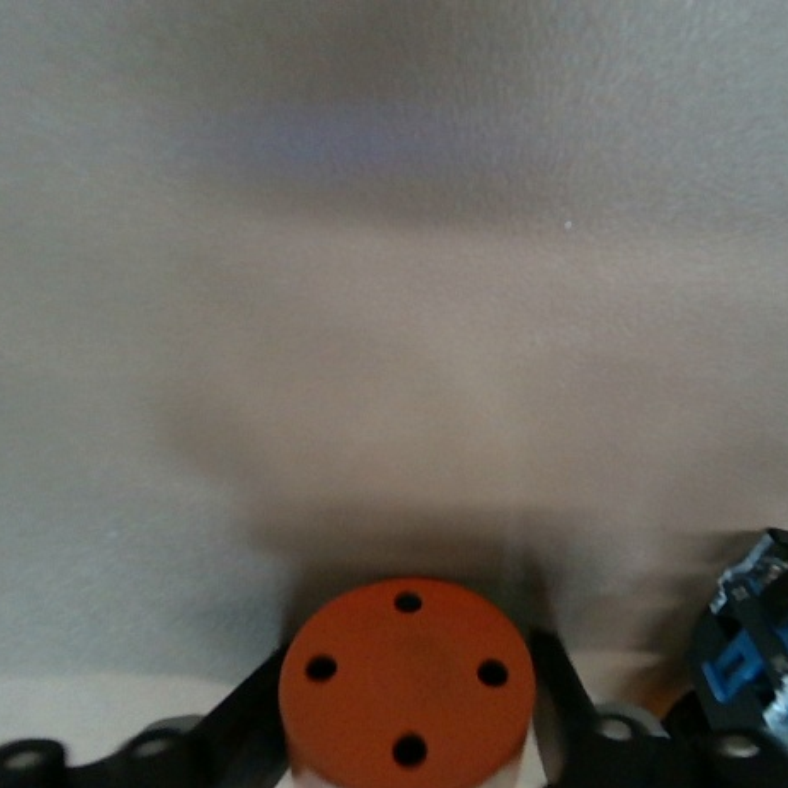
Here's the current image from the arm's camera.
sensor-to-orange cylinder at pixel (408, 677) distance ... 4.7 in
